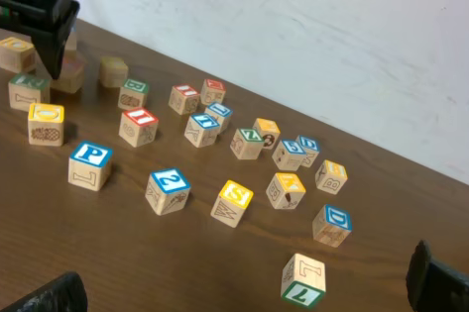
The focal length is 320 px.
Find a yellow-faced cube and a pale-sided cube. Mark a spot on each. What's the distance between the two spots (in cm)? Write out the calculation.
Yellow-faced cube: pixel (235, 196), depth ≈ 31.9 cm
Pale-sided cube: pixel (169, 186), depth ≈ 29.7 cm
Difference across the image ≈ 6.2 cm
Depth difference = 31.9 - 29.7 = 2.2 cm
Straight-line distance = √(difference across the image² + depth difference²) = √(6.2² + 2.2²) = 6.6 cm
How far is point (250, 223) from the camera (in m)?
0.343
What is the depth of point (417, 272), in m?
0.090
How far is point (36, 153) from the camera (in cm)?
31.1
